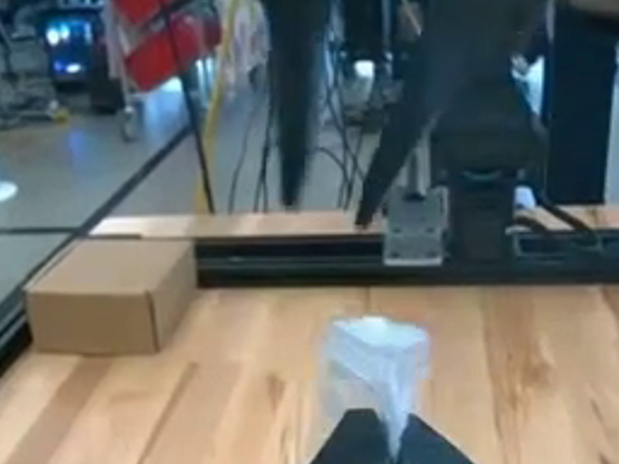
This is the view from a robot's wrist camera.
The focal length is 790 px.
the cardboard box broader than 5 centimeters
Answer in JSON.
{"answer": true}
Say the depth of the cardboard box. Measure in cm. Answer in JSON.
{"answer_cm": 58.7}
